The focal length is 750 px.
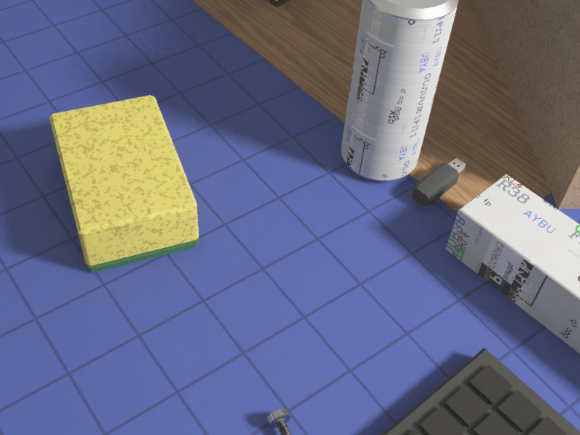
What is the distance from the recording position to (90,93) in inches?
21.60

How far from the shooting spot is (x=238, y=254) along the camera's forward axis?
1.503 ft

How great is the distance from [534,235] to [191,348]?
0.205 m

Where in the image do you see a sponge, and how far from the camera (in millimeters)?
(125, 183), 440 millimeters

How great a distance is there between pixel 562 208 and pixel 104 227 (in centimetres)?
29.5

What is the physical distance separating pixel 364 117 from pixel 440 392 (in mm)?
174

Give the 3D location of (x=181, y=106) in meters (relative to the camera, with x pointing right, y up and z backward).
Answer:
(-0.079, 0.081, -0.545)

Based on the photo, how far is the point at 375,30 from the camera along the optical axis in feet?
1.378

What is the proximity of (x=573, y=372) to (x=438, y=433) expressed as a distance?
0.323ft

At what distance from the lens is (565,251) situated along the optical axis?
0.422m

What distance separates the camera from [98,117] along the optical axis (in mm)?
476

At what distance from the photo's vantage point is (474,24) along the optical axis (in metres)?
0.632

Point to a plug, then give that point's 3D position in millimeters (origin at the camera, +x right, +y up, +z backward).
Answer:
(437,182), at (96, 23, -488)

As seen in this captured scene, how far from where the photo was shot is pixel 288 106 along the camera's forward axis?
1.808 ft

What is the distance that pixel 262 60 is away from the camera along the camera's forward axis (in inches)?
23.06

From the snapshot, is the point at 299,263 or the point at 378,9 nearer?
the point at 378,9

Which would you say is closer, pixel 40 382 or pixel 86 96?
pixel 40 382

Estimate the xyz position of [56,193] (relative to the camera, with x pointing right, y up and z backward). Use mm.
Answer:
(-150, 16, -483)

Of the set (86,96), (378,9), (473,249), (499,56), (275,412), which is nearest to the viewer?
(275,412)
